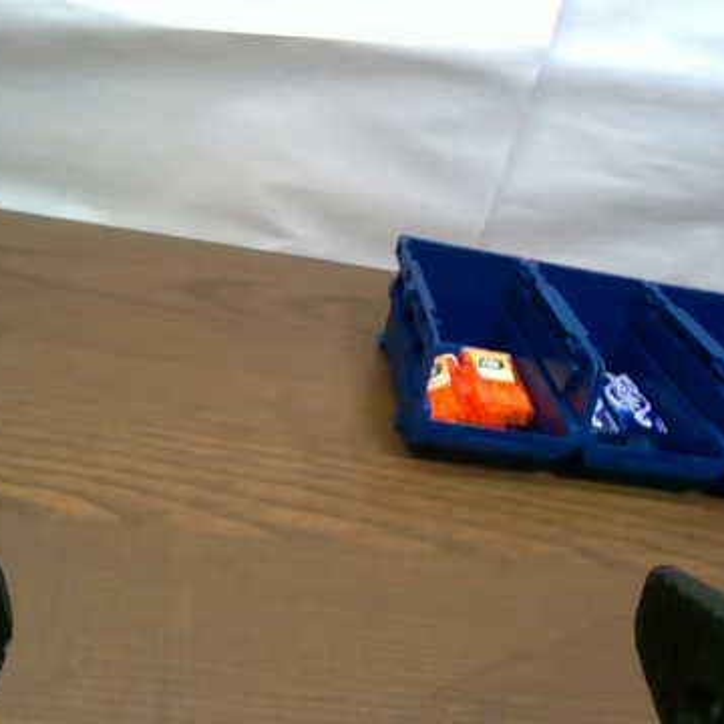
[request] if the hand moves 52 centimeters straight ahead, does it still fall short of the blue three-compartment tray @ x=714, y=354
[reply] No.
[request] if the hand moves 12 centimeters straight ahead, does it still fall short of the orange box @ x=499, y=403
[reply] Yes.
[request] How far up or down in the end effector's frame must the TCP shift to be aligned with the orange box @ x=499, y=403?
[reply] 12.5 centimeters down.
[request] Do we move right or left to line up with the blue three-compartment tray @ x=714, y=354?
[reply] Right.
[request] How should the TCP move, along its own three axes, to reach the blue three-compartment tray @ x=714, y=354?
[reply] 23.3 centimeters right, 10.1 centimeters down and 30.9 centimeters forward.
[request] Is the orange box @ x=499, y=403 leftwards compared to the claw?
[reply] No.
